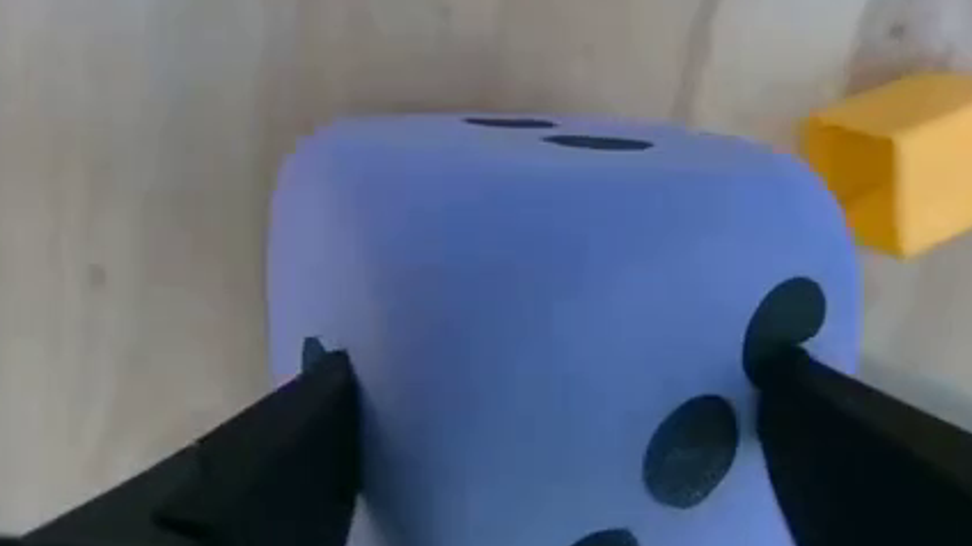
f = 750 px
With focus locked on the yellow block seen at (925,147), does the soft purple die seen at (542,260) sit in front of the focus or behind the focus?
In front of the focus.

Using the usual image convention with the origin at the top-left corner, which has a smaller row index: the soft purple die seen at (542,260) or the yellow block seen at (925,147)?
The yellow block.

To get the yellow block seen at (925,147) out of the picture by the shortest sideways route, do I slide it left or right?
Right.

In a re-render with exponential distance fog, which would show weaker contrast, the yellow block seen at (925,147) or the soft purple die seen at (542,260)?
The yellow block.

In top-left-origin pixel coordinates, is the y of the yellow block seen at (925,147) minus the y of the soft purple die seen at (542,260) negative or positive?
Negative.

